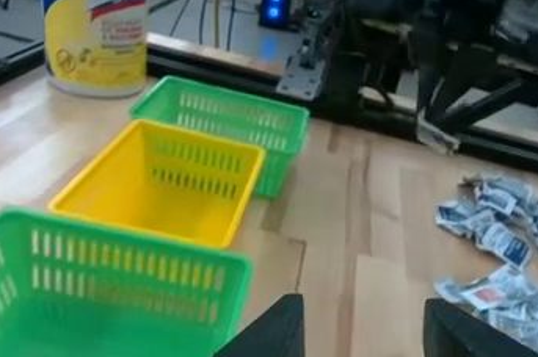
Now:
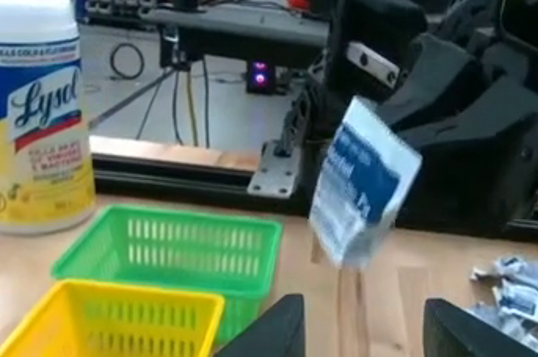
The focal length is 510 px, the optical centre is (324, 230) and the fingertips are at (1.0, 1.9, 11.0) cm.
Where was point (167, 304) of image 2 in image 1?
[219, 150]
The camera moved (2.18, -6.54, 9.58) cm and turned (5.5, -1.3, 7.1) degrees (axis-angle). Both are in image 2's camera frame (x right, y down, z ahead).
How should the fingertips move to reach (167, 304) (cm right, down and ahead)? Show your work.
Same point in image 1: (219, 150)
Lens distortion: small
Without the rotation = (219, 150) rotated by (-5.5, 1.3, -7.1) degrees = (226, 212)
Parallax in y = 212 - 304 = -92 px
Pixels from centre = 212 - 230 = -18 px
Depth = (focal length * move down - pixels from centre * move ahead) / parallax = (510 * (-6.54) - (-18) * 9.58) / (-92) = (-3335.4 - (-172.44)) / (-92) = -3162.96 / (-92) = 34.4 cm
Right of the camera = (x - centre x) * depth / focal length = (167 - 324) * 34.4 / 510 = -10.6 cm
Down from the camera = (y - centre y) * depth / focal length = (304 - 230) * 34.4 / 510 = 5.0 cm
From the fingertips = (right, down, depth) - fingertips = (-10.6, 5.0, 34.4) - (1.0, 1.9, 11.0) = (-11.6, 3.1, 23.4) cm
If I closed now, would that point be between the fingertips? no
